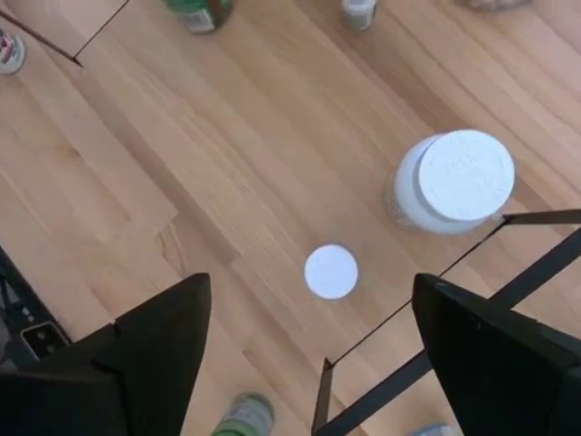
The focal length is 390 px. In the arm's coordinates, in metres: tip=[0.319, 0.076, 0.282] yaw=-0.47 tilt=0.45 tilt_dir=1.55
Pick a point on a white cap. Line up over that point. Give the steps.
White cap: pixel (332, 265)
Spot straight below the gripper: (345, 258)
Error right in the picture ≈ -0.010 m
Error up in the picture ≈ -0.005 m
Picture right, in the arm's axes = (cos(yaw), sin(yaw)) = (cos(-0.47), sin(-0.47)) = (0.892, -0.453)
Picture up, in the arm's axes = (-sin(yaw), cos(yaw)) = (0.453, 0.892)
Move = error right * picture right + error up * picture up = -0.010 * (0.892, -0.453) + (-0.005) * (0.453, 0.892) = (-0.011, 0.000) m
New position = tip + move = (0.319, 0.076) + (-0.011, 0.000) = (0.308, 0.076) m
Length of the move = sqrt((-0.011)^2 + 0.000^2) = 0.011 m
Lined up to begin with (within 0.02 m)? 0.011 < 0.02, so yes
